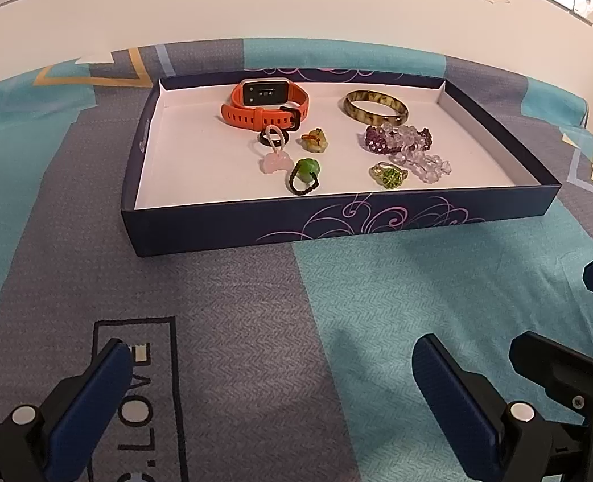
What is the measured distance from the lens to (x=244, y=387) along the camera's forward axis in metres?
0.130

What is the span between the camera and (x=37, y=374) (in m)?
0.115

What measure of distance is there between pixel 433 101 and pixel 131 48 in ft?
1.081

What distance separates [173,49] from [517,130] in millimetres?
392

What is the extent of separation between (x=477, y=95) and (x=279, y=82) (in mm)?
306

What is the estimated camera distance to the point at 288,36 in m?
0.342

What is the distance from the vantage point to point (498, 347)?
5.89 inches

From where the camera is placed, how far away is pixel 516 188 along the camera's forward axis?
0.195 metres

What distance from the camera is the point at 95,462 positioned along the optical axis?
9.6 centimetres

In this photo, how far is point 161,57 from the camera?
30.8cm

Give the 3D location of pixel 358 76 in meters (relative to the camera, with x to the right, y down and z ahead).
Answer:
(0.063, -0.159, 0.311)

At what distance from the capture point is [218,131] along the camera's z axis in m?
0.257

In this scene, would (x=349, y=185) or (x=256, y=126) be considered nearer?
(x=349, y=185)

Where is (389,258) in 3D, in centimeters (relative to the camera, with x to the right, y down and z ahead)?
(5.1, 0.9, 18.5)

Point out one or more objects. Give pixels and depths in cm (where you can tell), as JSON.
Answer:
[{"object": "shallow dark-blue box", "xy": [325, 225], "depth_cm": 18.3}, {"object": "green-stone ring", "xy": [388, 174]}, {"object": "orange smartwatch", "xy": [264, 102]}, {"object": "brown-green bangle", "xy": [375, 104]}]

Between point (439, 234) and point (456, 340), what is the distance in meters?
0.072

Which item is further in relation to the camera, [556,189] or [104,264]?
[556,189]

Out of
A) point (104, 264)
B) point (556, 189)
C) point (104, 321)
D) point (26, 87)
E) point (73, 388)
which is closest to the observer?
point (73, 388)
